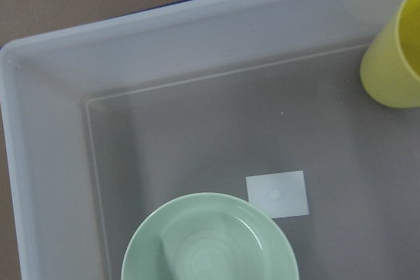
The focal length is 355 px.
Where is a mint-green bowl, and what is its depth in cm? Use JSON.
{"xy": [210, 263], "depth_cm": 27.8}
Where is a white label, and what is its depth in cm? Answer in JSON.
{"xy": [277, 194], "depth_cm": 28.0}
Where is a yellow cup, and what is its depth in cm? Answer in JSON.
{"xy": [393, 57], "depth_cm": 21.2}
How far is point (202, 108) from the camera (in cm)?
29.4
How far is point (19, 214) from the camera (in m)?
0.210
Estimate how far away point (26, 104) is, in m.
0.237
